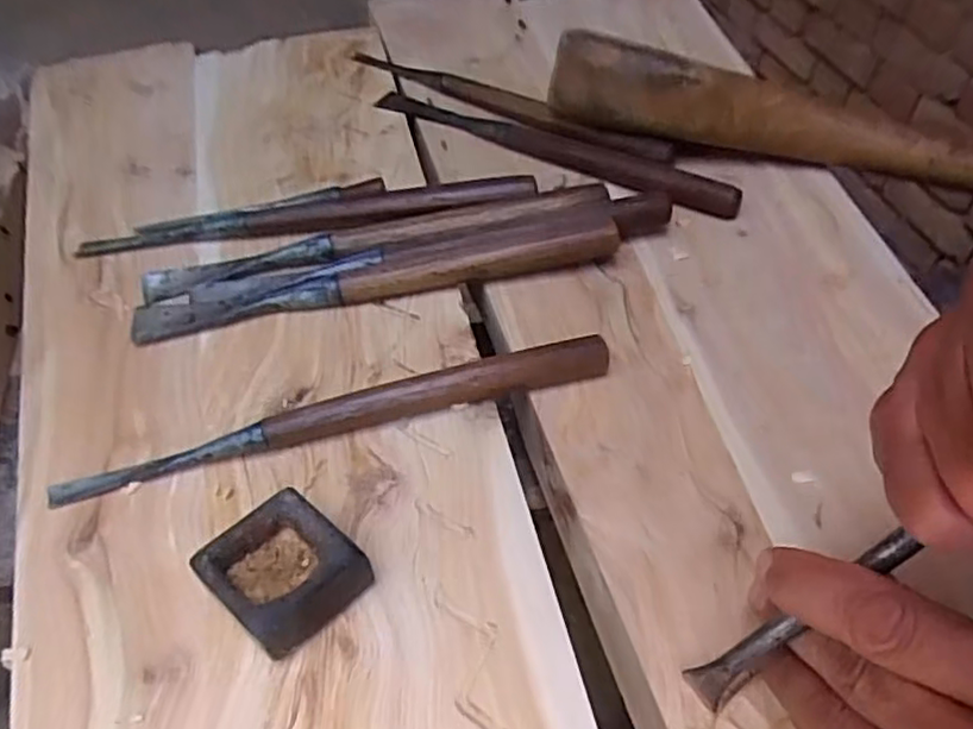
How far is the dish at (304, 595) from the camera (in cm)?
28.6
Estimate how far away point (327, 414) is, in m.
0.331
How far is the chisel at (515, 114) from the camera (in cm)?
51.0
